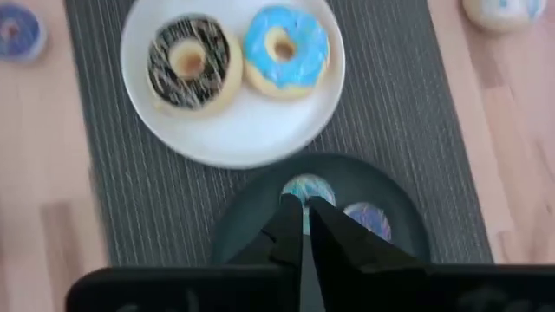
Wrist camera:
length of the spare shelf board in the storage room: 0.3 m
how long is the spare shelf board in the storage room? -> the spare shelf board is 0.3 m long.
How far does the round black plate @ (247, 216) lie from the point of view of this shot (centimeters)? No need to be exact. -> 25 centimetres
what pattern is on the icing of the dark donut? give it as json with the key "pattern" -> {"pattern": "light streaks"}
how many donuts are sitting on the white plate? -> two donuts
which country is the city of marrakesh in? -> marrakesh is in morocco.
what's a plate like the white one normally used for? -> serving food
Estimate the true distance between pixel (324, 62) and pixel (349, 120). Answer in centimeters. No need to be exact. -> 6 centimetres
distance from camera to pixel (323, 54) (centimeters)? No need to be exact. -> 25 centimetres
Compute the depth of pixel (43, 150) in camera coordinates. Answer in centimeters. No need to be exact. -> 25 centimetres
